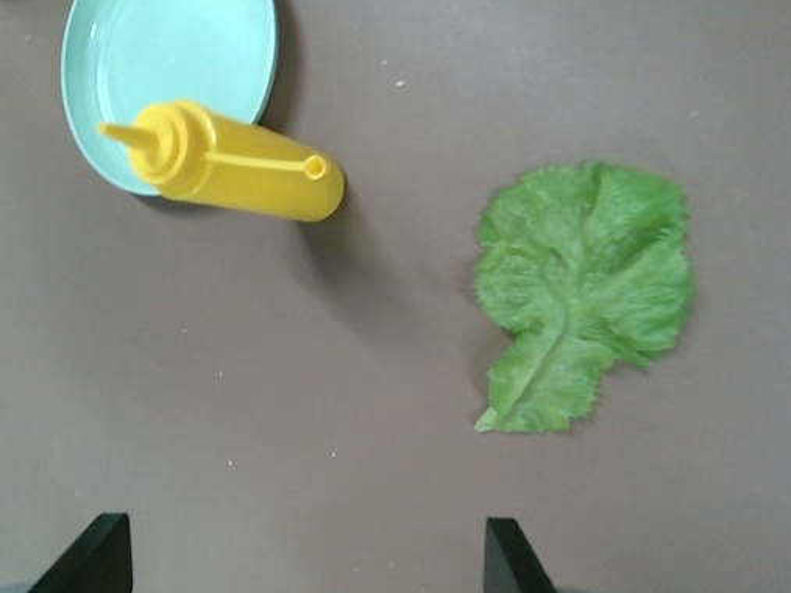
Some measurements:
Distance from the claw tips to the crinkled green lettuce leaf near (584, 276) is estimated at 0.23 meters.
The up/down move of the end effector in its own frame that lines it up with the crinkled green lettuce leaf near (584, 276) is 0.06 meters up.
